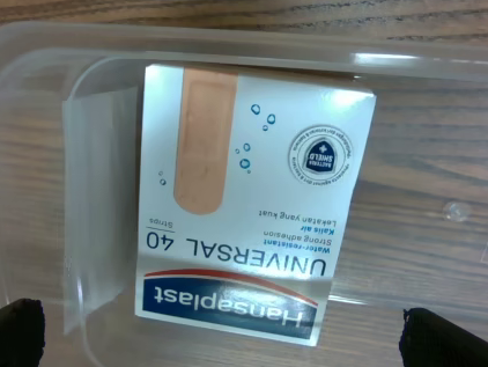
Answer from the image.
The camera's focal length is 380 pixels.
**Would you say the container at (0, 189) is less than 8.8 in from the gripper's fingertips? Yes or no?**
Yes

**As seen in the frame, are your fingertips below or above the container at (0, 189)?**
Below

